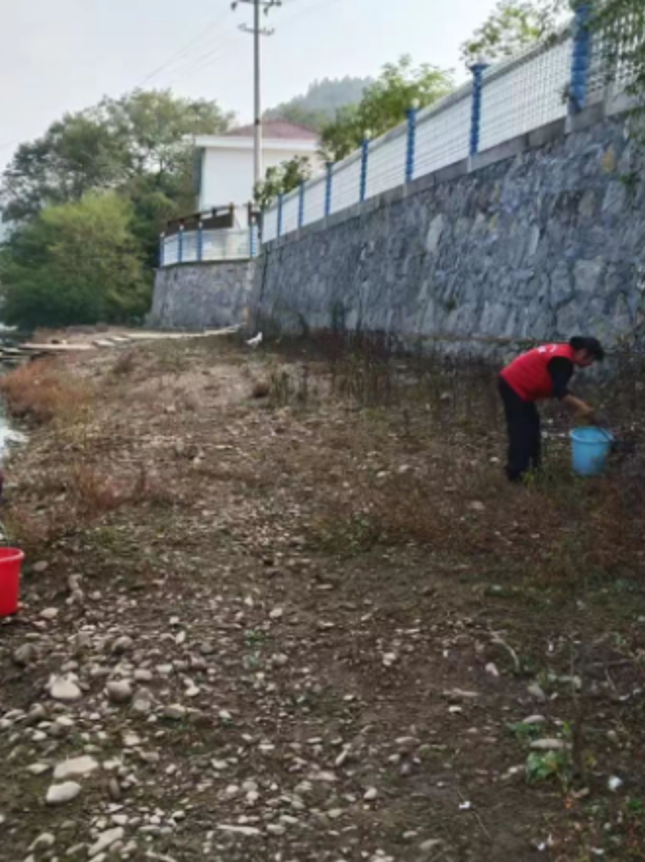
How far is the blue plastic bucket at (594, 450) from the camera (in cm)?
646.1
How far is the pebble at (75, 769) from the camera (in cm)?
376.4
